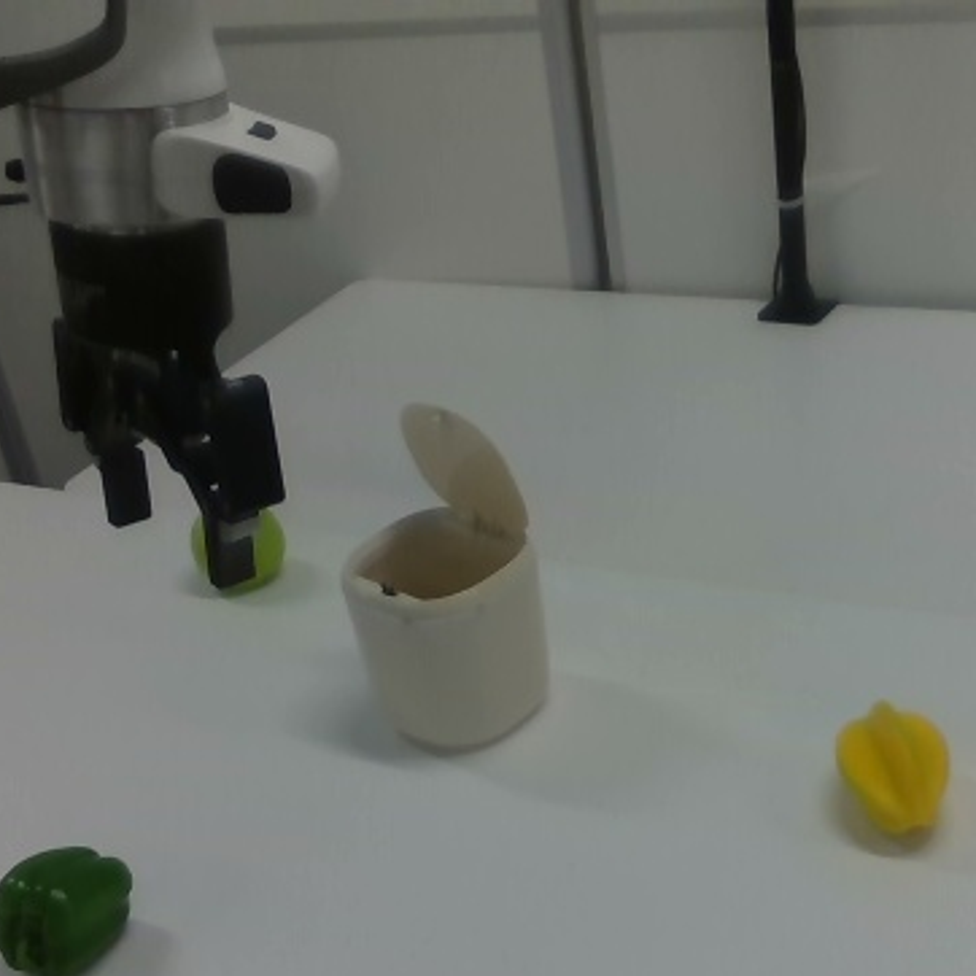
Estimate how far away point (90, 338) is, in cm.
71.2
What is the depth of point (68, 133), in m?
0.660
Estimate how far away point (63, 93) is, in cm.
65.2
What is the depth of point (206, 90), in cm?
68.9
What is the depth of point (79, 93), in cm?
65.1
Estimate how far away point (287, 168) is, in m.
0.677
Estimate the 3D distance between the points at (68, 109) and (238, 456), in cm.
15.6
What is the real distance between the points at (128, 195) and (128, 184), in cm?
0.4
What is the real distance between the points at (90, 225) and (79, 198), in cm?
2.0
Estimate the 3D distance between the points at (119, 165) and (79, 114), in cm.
2.4
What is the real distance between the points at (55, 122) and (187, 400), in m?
0.127
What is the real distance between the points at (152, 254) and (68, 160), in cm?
5.0
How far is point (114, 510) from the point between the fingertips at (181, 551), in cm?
4.6
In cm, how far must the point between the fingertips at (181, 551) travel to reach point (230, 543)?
6.2
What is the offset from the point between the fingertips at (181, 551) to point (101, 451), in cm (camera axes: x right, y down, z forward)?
-3.9, -4.9, -0.1
